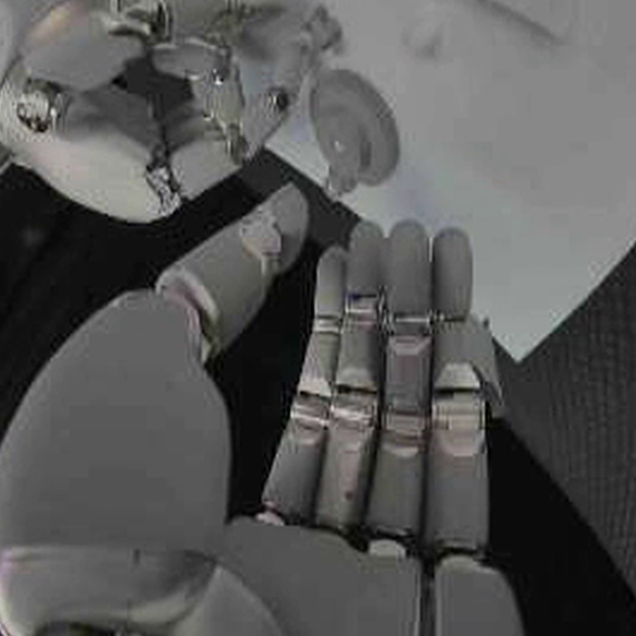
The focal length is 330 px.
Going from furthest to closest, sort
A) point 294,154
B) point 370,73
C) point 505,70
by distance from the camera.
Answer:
point 294,154
point 370,73
point 505,70

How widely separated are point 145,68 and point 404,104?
0.41 meters

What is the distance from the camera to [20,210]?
755 millimetres

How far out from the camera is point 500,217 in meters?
0.14

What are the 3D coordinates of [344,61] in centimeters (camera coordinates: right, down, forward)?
(1.8, -10.6, 15.0)

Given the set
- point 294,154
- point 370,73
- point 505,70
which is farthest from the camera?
point 294,154

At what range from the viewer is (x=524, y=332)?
0.18 meters

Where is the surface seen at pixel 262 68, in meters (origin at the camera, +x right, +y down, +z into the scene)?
(-0.033, -0.143, 0.203)

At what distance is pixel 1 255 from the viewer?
75.6 cm

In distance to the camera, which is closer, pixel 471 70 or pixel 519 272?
pixel 471 70

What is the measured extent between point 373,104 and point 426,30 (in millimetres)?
49

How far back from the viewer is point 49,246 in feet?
2.89

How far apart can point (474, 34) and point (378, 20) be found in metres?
0.04

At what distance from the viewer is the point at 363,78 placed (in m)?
0.15

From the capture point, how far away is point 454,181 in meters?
0.15

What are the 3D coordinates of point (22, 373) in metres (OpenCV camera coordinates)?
(-0.957, 0.142, 0.756)

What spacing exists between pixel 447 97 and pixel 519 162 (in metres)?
0.04

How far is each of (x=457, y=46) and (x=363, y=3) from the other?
44 millimetres

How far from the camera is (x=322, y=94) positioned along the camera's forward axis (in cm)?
16.5

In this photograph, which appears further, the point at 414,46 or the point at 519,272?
the point at 519,272

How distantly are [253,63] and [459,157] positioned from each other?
155 millimetres

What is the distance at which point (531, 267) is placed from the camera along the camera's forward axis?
14.7 cm
